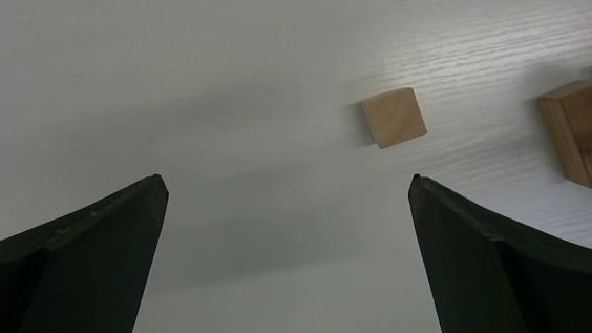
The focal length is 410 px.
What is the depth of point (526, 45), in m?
0.263
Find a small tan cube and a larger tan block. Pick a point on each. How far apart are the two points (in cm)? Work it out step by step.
Small tan cube: at (392, 112), depth ≈ 24.5 cm
Larger tan block: at (584, 117), depth ≈ 23.8 cm
Gap across the image ≈ 11.1 cm
Depth gap = 24.5 - 23.8 = 0.7 cm
Straight-line distance = √(gap across the image² + depth gap²) = √(11.1² + 0.7²) = 11.1 cm
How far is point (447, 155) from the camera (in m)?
0.274
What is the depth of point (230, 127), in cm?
28.2
